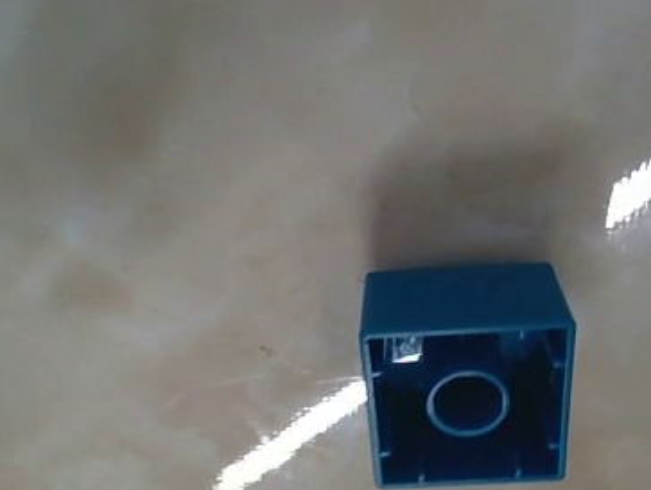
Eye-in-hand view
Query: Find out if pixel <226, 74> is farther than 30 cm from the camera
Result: No.
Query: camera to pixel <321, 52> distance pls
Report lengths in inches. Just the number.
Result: 4.3
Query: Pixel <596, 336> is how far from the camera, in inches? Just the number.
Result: 5.0
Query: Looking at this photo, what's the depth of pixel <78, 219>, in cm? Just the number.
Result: 12.6
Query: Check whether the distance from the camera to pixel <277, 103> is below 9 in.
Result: Yes.
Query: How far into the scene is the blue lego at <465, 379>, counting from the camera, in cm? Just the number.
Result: 11.6
